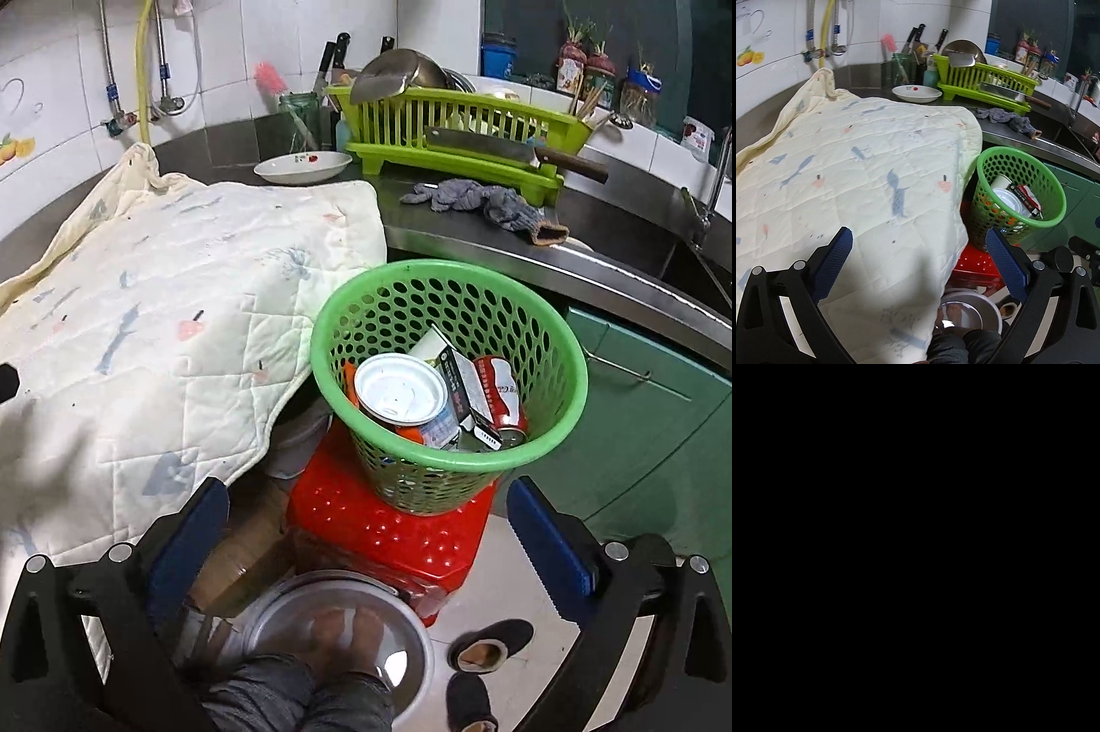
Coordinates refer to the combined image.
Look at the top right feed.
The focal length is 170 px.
Is it the case that the quilted cloth at (834, 168) is closer to the camera than the green basket at (1020, 157)?
A) Yes
B) No
=> A
how far apart the quilted cloth at (834, 168) and the green basket at (1020, 157)
A) 240 millimetres
B) 497 millimetres
C) 714 millimetres
D) 345 millimetres
=> B
How far from the camera would you say the spot at pixel (774, 225) is?
A) 189 millimetres
B) 396 millimetres
=> A
What is the distance between the camera and the spot at pixel (915, 188)?
A) 267 millimetres
B) 153 millimetres
=> A
Is the spot at pixel (1031, 142) set back farther from the camera than the spot at pixel (1003, 299)?
A) Yes
B) No
=> B
Which is farther away in this picture, the spot at pixel (1004, 261) or the spot at pixel (903, 313)?
A) the spot at pixel (903, 313)
B) the spot at pixel (1004, 261)
=> A
Find the distance between the spot at pixel (812, 86) and the camera.
A) 436 millimetres
B) 906 millimetres
=> A
